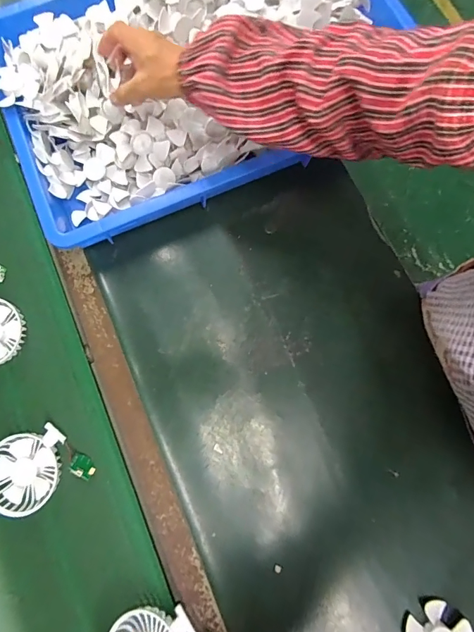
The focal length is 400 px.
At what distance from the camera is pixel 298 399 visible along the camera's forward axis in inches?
21.35

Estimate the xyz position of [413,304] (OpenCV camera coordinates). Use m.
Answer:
(0.228, -0.021, 0.564)

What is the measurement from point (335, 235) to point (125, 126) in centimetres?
32.5

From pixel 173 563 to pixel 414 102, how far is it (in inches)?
21.18

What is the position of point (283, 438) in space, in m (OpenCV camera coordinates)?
(0.053, 0.147, 0.534)

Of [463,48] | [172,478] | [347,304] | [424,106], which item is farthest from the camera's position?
[347,304]

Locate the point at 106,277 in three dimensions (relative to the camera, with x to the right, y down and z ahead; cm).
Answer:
(-18.3, -5.7, 53.5)

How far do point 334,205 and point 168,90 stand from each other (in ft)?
0.95

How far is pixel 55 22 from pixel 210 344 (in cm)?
49.7

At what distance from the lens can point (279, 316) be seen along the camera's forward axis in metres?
0.56

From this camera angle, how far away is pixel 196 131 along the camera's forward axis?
49.7cm

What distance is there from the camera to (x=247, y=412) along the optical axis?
53.5 centimetres

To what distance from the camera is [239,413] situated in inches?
21.03

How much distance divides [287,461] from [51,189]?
1.512 feet

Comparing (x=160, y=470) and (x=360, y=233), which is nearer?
(x=160, y=470)

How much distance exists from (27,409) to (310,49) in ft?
1.67

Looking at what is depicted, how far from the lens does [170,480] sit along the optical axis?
1.695 ft

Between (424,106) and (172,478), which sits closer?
(424,106)

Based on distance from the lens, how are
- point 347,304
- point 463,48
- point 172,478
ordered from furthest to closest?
point 347,304 > point 172,478 > point 463,48

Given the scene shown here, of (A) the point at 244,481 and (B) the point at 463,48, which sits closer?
(B) the point at 463,48

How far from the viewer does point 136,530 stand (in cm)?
51.3

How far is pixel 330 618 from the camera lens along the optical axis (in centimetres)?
52.7

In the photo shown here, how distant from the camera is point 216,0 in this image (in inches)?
20.00
